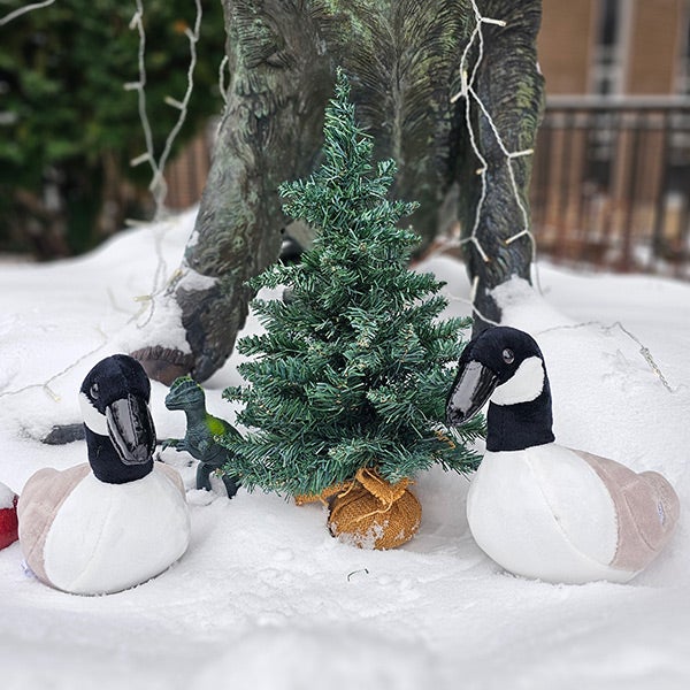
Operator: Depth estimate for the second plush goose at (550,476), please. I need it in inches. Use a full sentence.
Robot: Relative to the camera, the second plush goose at (550,476) sits at a depth of 45.7 inches.
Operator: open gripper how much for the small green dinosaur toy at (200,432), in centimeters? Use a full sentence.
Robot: Edge to edge, the small green dinosaur toy at (200,432) spans 7.7 centimeters.
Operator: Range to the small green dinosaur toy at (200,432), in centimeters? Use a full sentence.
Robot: Seen from the camera, the small green dinosaur toy at (200,432) lies at a depth of 129.8 centimeters.
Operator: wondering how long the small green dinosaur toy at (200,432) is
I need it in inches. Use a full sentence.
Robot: Physically, the small green dinosaur toy at (200,432) is about 5.7 inches in length.
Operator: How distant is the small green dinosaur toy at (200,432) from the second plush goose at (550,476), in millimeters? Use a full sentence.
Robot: distance from the second plush goose at (550,476) to the small green dinosaur toy at (200,432) is roughly 394 millimeters
